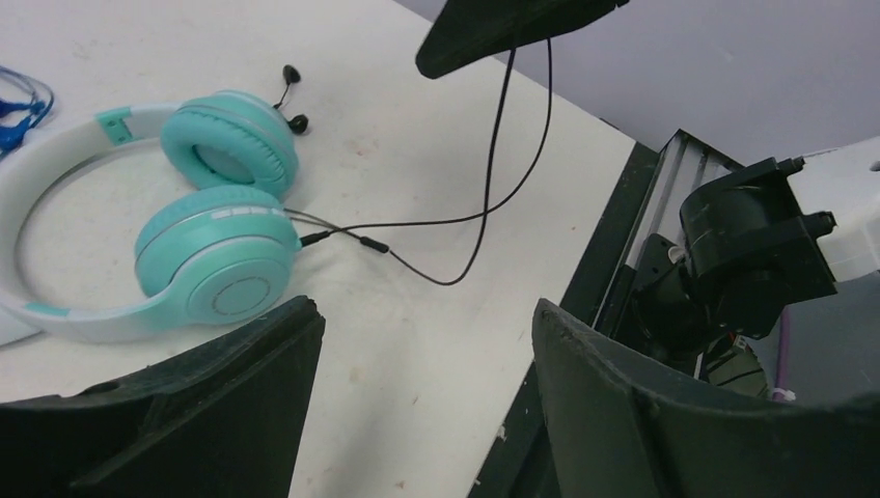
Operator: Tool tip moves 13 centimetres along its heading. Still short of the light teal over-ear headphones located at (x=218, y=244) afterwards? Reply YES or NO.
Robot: NO
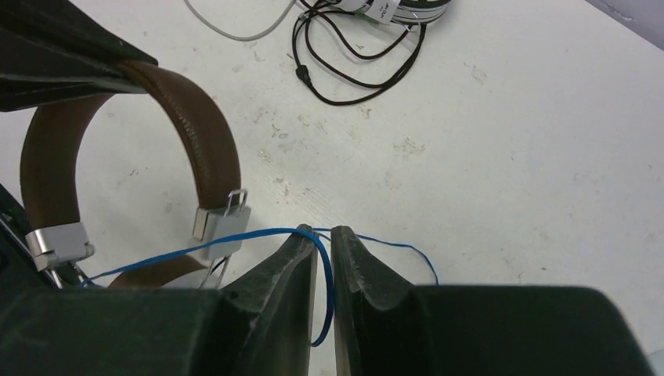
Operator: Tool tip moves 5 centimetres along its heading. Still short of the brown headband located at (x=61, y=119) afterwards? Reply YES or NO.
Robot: YES
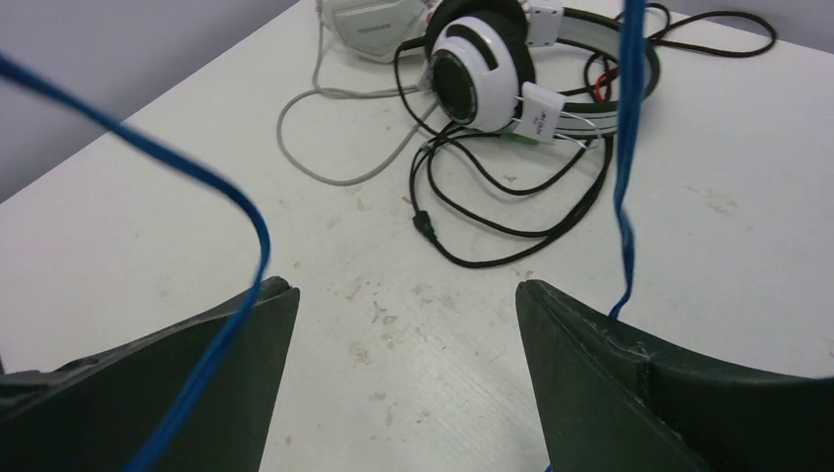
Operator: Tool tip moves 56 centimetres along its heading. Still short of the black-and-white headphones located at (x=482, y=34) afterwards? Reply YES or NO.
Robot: NO
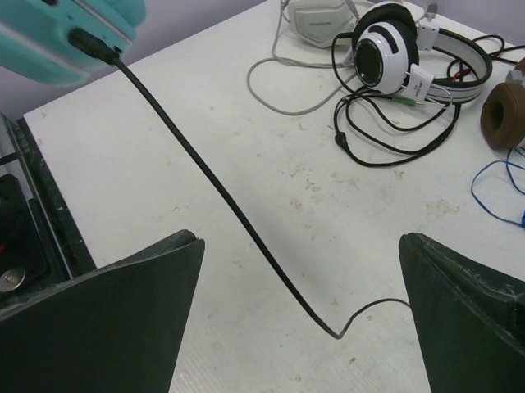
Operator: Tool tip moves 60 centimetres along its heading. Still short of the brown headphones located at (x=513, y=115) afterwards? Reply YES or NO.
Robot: NO
